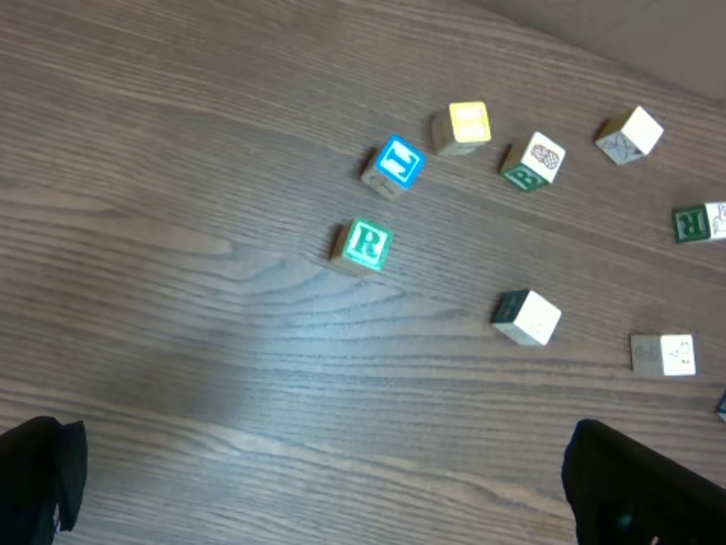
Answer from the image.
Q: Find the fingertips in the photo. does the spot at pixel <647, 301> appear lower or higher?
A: Higher.
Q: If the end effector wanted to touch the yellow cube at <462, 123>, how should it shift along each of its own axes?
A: Right 4.6 inches; up 0.5 inches; forward 11.9 inches.
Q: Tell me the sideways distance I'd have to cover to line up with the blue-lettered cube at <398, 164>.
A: Right 2.6 inches.
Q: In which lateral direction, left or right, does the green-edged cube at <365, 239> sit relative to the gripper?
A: Right.
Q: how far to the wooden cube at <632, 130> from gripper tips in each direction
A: Right 10.5 inches; up 0.1 inches; forward 13.2 inches.
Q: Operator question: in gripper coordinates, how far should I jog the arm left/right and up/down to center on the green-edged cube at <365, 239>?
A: Right 1.7 inches; down 2.1 inches.
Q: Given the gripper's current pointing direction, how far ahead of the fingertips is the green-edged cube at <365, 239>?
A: About 9.4 inches.
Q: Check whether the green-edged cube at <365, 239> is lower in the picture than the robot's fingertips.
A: No.
